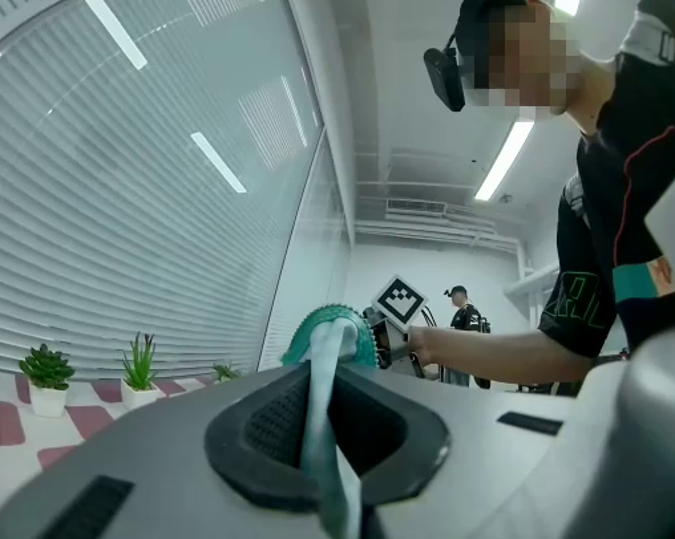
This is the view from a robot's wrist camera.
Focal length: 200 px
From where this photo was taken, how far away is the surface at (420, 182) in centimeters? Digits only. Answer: 263.4
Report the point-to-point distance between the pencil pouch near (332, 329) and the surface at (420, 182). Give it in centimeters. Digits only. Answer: 306.5
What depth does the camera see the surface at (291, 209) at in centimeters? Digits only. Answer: 96.5
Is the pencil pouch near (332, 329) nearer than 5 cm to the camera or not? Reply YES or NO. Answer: NO.
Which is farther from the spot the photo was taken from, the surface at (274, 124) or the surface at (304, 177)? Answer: surface at (304, 177)
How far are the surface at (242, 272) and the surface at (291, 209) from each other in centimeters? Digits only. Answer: 45.4
